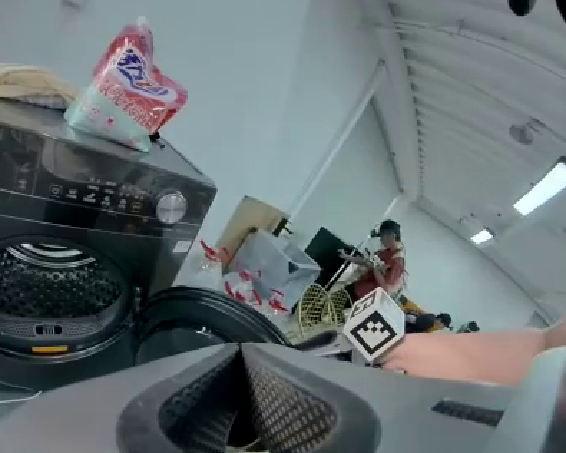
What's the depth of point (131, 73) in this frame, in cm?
approximately 27.9 cm

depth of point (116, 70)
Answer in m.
approximately 0.260 m

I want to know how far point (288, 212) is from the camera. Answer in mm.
approximately 1988 mm

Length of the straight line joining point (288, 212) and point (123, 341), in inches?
approximately 65.8 in

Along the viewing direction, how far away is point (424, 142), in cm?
approximately 300.6 cm

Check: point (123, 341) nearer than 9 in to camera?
no

